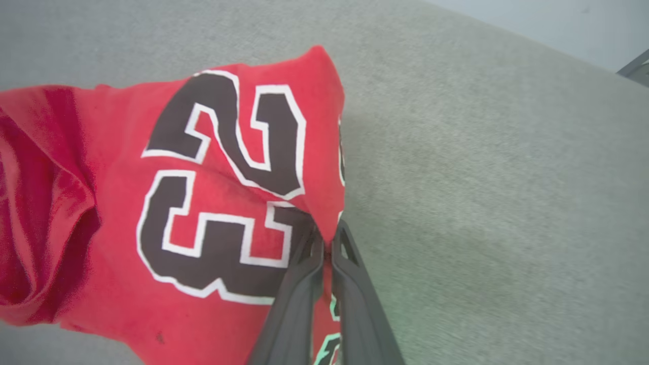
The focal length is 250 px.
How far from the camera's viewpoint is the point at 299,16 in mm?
227

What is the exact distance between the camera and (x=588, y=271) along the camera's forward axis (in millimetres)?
157

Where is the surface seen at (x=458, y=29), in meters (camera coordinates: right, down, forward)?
(0.128, -0.144, 0.229)

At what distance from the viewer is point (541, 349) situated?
145 mm

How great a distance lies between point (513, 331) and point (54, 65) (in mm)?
435

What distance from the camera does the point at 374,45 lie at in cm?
21.4

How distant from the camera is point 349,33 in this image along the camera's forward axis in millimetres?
219

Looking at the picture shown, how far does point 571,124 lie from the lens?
0.19 m

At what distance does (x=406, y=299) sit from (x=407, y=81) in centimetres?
16.3

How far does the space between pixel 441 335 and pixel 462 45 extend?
0.24 meters

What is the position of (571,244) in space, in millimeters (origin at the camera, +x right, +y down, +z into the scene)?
(170, 43, 162)

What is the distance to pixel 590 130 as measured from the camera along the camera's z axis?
0.631ft

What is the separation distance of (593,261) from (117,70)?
39.8 centimetres

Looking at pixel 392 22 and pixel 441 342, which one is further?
pixel 392 22

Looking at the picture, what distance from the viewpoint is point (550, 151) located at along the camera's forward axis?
7.19 inches

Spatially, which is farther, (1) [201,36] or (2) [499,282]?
(1) [201,36]

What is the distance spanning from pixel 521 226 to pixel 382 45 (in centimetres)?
17.8

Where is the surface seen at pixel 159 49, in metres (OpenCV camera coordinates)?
(-0.145, -0.117, 0.214)

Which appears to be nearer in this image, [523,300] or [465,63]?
[523,300]

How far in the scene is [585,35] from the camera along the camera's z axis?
0.33 meters

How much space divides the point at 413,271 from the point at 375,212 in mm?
44
